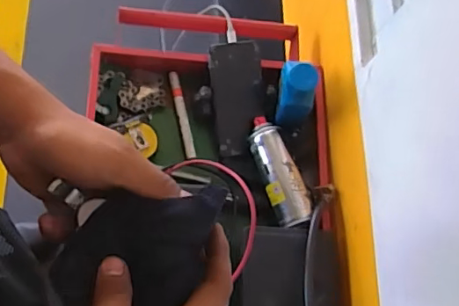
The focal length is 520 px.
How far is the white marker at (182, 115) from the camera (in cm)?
79.5
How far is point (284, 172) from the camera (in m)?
0.708
